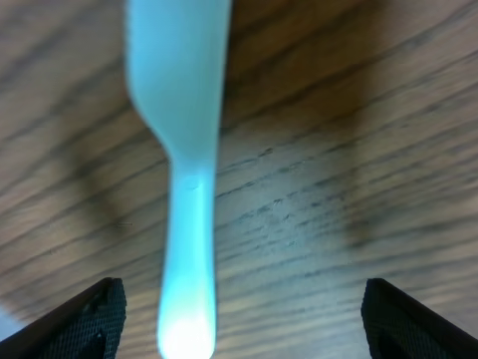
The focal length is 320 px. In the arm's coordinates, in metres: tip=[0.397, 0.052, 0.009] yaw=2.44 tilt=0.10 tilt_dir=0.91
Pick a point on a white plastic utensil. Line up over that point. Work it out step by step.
White plastic utensil: at (175, 28)
Where the gripper would land: (237, 256)
Offset right in the image ≈ -0.014 m
Offset up in the image ≈ 0.071 m
Image right, in the arm's axes = (cos(yaw), sin(yaw)) = (cos(2.44), sin(2.44)) = (-0.764, 0.645)
Image up, in the arm's axes = (-sin(yaw), cos(yaw)) = (-0.645, -0.764)
Move = offset right × image right + offset up × image up = -0.014 × (-0.764, 0.645) + 0.071 × (-0.645, -0.764) = (-0.035, -0.063) m
Target = tip + move = (0.397, 0.052) + (-0.035, -0.063) = (0.362, -0.011) m
Length of the move = √((-0.035)² + (-0.063)²) = 0.072 m
Lined up before the move (within 0.02 m)? 0.072 ≥ 0.02, so no
